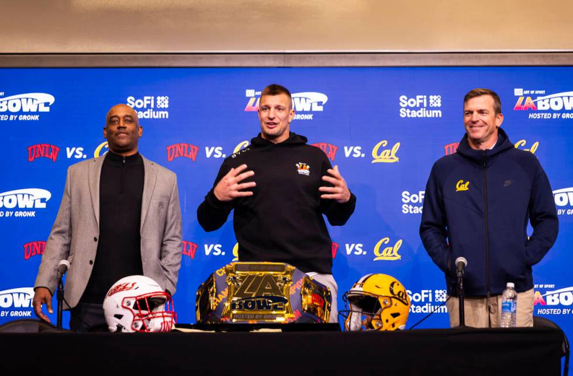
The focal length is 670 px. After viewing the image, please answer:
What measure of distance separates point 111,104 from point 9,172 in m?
0.97

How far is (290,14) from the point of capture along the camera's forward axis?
18.2 ft

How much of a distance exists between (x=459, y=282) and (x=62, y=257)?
227 centimetres

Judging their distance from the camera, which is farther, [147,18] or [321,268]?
[147,18]

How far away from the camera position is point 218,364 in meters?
2.17

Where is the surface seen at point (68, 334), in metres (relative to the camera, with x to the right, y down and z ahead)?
(-0.71, 0.48, 2.17)

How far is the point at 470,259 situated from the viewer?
3.58m

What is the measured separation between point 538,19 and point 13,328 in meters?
4.56

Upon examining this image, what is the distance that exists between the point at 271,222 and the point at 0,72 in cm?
316

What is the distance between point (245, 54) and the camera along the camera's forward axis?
548 centimetres

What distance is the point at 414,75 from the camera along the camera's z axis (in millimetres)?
5441

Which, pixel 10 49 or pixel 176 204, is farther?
pixel 10 49

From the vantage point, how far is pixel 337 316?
347cm

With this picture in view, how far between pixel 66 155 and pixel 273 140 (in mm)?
2319

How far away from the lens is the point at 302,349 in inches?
85.8

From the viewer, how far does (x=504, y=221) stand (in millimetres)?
3615

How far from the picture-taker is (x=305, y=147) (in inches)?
151

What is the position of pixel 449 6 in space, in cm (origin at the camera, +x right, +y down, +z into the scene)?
(135, -150, 552)

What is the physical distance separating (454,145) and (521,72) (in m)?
0.82

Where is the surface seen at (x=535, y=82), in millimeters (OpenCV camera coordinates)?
(2019, -852, 5414)
